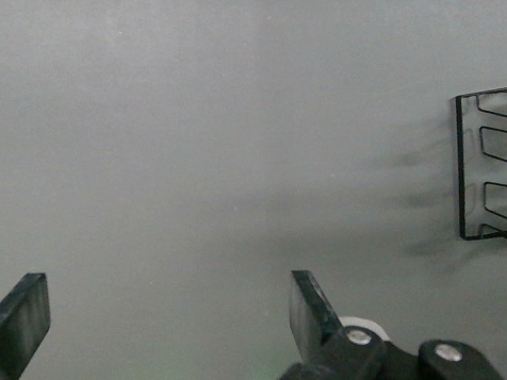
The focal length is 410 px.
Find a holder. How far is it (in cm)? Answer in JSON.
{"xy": [491, 166], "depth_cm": 62.7}
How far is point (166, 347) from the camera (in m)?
0.680
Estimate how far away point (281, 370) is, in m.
0.681
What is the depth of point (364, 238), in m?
0.648
